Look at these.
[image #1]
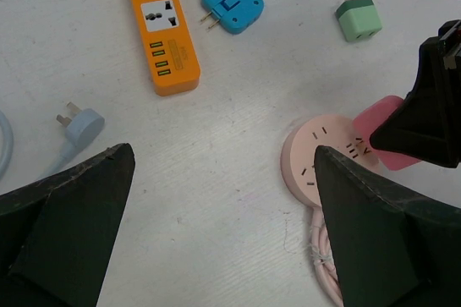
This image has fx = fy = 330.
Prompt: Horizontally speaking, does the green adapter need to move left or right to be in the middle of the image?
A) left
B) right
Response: A)

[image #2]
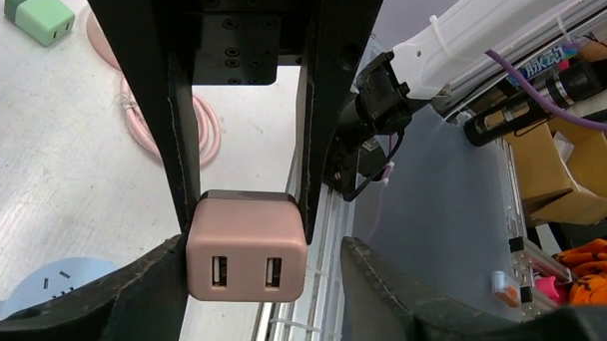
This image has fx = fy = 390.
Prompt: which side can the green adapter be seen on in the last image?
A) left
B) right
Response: A)

